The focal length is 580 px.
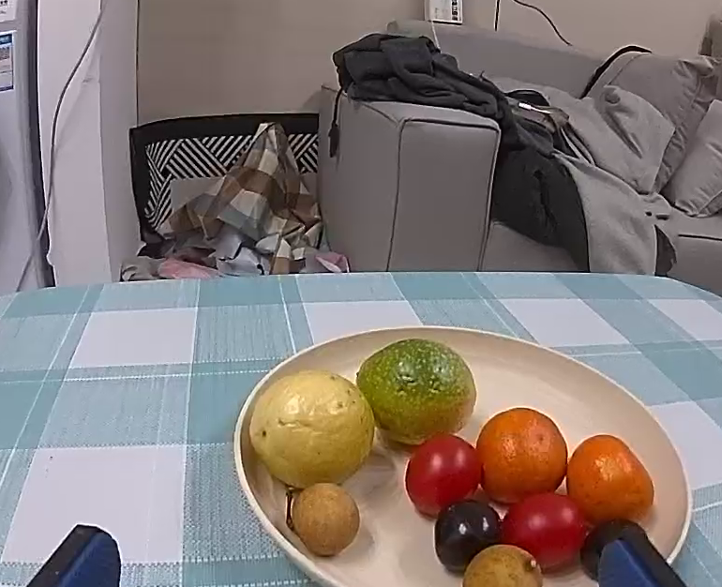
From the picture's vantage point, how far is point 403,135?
3.736 ft

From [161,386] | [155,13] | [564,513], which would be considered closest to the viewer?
[564,513]

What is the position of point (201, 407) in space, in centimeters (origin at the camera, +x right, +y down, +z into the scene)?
(-10.2, 7.1, 35.4)

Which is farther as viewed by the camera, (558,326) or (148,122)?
(148,122)

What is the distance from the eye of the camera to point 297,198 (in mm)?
1955

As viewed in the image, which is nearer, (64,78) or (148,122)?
(64,78)

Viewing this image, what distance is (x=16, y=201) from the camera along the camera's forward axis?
4.020ft

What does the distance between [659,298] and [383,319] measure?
13.09 inches

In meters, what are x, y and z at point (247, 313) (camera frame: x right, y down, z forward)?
(-0.096, 0.016, 0.481)

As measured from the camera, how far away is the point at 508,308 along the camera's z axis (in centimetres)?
52.6

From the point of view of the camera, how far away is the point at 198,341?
433 millimetres

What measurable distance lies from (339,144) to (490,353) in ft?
4.350

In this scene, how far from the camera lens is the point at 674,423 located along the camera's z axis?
1.207 ft

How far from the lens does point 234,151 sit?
1974 millimetres

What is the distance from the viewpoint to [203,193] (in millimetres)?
1958

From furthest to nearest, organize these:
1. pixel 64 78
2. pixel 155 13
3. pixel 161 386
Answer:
pixel 155 13 → pixel 64 78 → pixel 161 386

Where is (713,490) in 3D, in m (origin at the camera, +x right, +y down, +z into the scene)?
(0.225, 0.118, 0.302)

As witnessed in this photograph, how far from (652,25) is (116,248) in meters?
2.167

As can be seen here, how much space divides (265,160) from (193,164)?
267mm

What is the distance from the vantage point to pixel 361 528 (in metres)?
0.264

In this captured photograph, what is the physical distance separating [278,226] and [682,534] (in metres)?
1.738

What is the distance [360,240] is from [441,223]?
0.986 ft

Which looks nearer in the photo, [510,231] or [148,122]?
[510,231]
